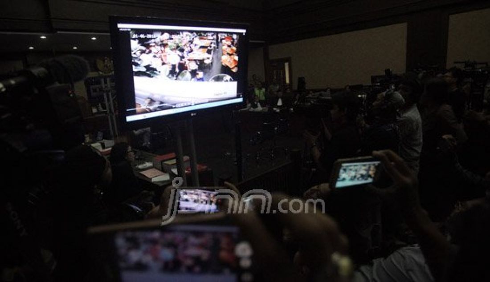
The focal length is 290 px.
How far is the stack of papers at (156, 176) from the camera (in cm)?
327.5
